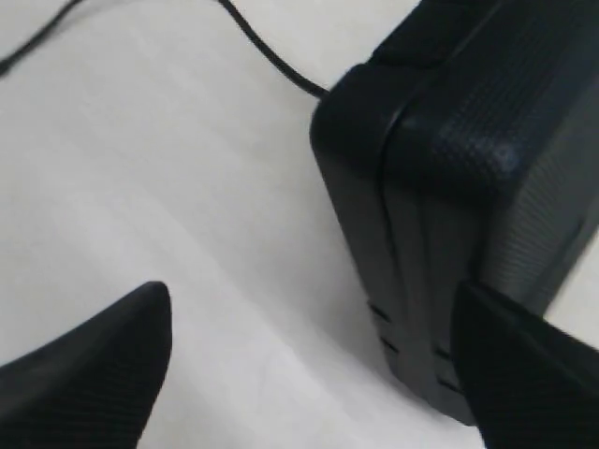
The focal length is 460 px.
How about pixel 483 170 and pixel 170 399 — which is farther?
pixel 170 399

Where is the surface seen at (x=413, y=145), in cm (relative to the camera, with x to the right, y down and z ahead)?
(2.6, -1.4, 10.3)

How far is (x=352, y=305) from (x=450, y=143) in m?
0.218

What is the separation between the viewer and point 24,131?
345mm

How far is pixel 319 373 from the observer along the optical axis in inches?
11.21

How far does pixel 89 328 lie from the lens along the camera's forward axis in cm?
9.0

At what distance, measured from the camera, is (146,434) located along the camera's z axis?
266 mm

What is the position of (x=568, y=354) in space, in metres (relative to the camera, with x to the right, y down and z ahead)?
(0.046, 0.025, 0.080)

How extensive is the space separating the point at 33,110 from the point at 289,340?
25.9cm

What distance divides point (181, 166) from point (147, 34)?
133 mm

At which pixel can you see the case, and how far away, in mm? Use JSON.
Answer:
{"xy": [468, 140], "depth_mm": 98}

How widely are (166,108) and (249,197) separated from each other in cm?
10.1

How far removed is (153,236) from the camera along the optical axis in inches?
12.39

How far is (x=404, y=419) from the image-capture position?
0.906 feet

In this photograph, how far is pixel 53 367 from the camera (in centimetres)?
7.4

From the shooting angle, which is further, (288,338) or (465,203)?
(288,338)

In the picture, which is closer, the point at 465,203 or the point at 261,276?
the point at 465,203

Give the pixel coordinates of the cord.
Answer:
(270,54)

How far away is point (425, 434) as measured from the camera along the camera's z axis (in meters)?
0.273
